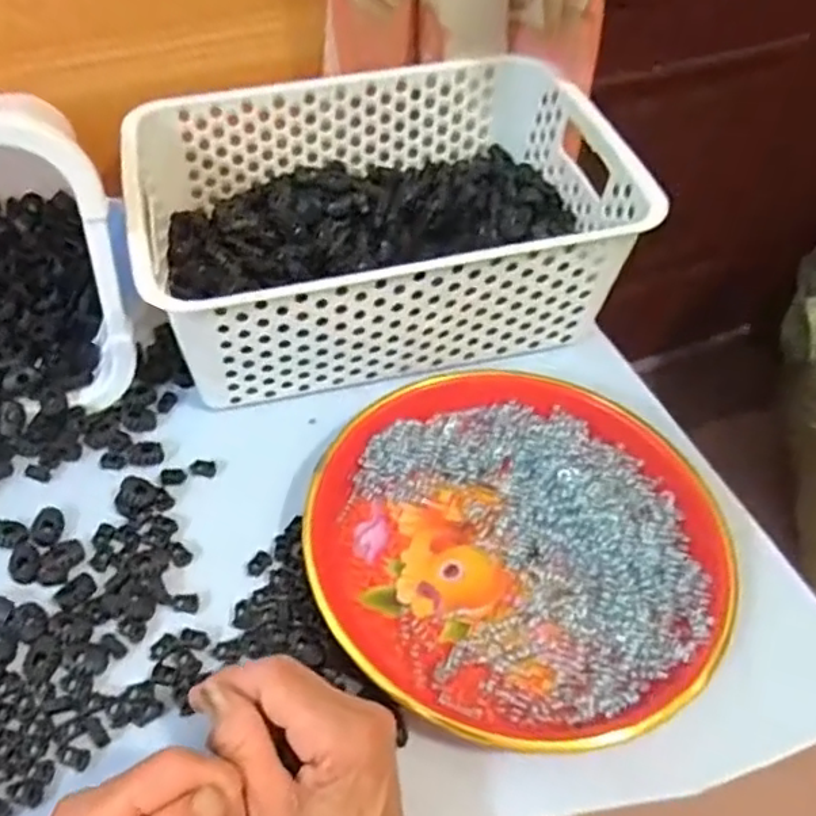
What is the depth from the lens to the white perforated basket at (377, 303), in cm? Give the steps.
Opposite edges: (131, 275), (666, 196)
Real size parallel to the image plane ≈ 36.9 cm
Apparent size = √((666 − 131)² + (275 − 196)²) = 541 px
Focal length ≈ 760 px
Distance = focal length × real size ÷ apparent size = 760 × 36.9 ÷ 541 = 51.8 cm
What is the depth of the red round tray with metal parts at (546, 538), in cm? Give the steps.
Opposite edges: (303, 559), (737, 559)
Real size parallel to the image plane ≈ 23.9 cm
Apparent size = 737 − 303 = 434 px
Distance = focal length × real size ÷ apparent size = 760 × 23.9 ÷ 434 = 41.9 cm
